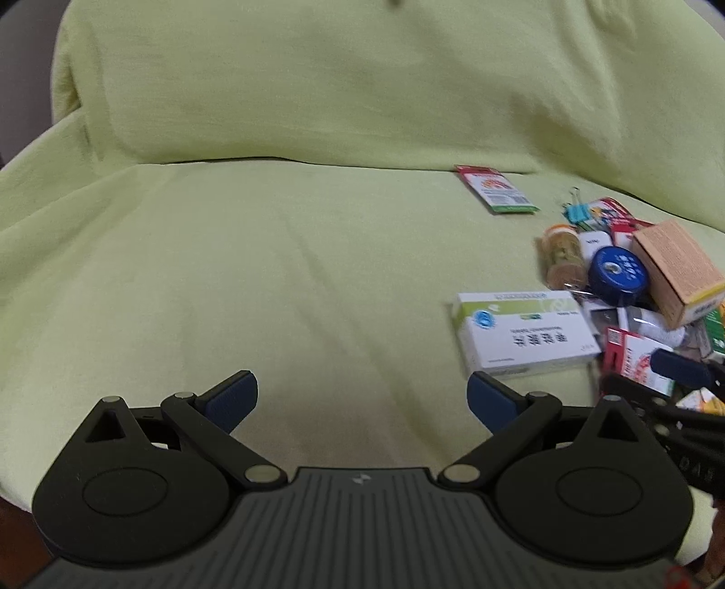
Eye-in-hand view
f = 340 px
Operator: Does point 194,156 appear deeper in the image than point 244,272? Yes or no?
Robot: Yes
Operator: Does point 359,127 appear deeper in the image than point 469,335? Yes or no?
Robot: Yes
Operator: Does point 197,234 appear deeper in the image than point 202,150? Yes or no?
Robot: No
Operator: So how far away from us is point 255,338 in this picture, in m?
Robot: ~0.265 m
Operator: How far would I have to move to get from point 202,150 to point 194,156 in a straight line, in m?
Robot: ~0.021 m
